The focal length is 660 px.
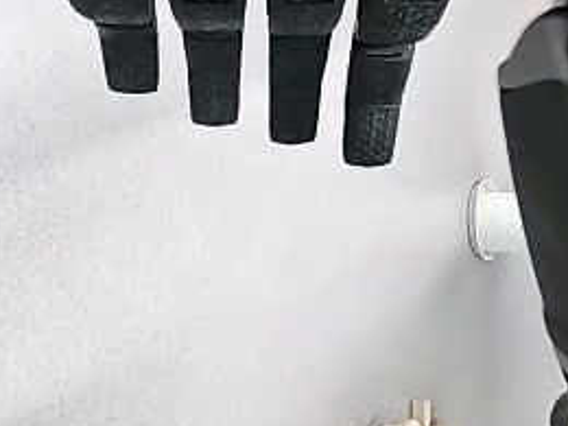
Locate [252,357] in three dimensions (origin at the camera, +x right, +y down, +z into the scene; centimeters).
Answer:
(-5.2, 22.7, 105.9)

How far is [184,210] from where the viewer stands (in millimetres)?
922

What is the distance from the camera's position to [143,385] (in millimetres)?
858

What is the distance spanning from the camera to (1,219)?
0.68 m

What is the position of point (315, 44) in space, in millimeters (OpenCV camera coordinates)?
(7, -36, 140)

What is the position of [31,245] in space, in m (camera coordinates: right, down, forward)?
(-0.279, 0.035, 0.715)

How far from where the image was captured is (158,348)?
2.894ft

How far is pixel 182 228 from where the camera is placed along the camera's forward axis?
36.16 inches

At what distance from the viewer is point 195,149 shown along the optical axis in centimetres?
93.9

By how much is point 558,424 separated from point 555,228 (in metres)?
0.05

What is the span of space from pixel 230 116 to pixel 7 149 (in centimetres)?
58.1

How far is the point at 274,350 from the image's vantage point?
3.633ft

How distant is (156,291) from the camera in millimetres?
877

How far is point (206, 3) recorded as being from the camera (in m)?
0.13
